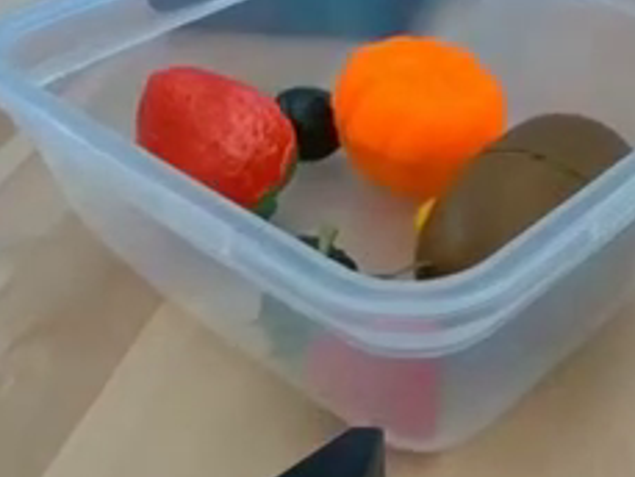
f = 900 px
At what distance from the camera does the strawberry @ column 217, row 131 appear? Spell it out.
twenty-five centimetres
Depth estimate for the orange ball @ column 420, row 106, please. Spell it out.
twenty-six centimetres
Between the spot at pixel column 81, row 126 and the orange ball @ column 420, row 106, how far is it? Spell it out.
ten centimetres
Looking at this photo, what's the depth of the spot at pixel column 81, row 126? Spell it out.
twenty centimetres
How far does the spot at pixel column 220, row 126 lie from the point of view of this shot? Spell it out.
twenty-five centimetres
